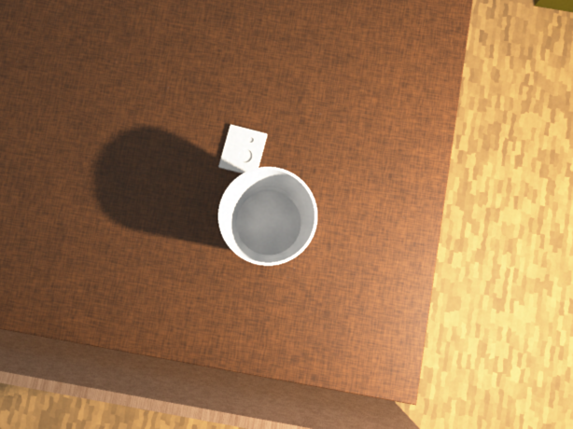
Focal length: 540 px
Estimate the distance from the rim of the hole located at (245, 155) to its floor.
0.4 centimeters
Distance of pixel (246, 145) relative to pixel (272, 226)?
18.5 centimeters
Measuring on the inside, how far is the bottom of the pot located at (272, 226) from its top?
14.7 centimeters
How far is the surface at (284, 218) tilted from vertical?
90 deg
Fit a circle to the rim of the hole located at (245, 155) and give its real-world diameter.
3.1 centimeters
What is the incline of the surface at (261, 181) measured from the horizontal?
82 deg
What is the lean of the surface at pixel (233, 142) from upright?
90 deg
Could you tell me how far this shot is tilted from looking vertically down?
6 deg
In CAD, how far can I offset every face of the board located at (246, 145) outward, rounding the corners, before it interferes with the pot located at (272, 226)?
3.1 centimeters
